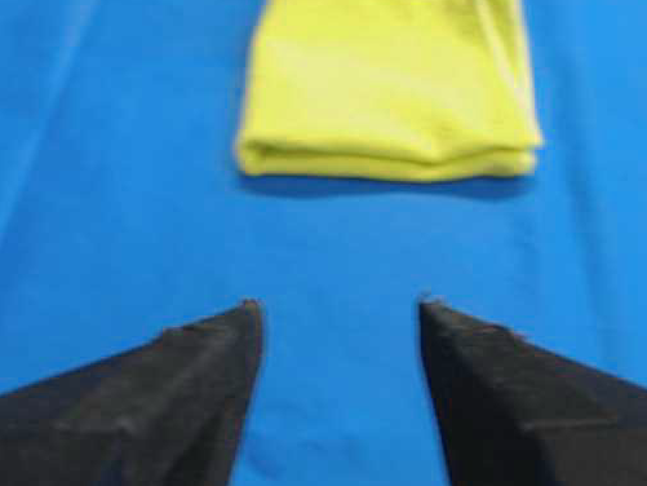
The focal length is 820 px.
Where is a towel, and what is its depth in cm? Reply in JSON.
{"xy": [393, 82], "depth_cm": 42.9}
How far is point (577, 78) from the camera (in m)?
0.456
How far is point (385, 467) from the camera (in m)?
0.328
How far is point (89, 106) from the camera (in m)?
0.450
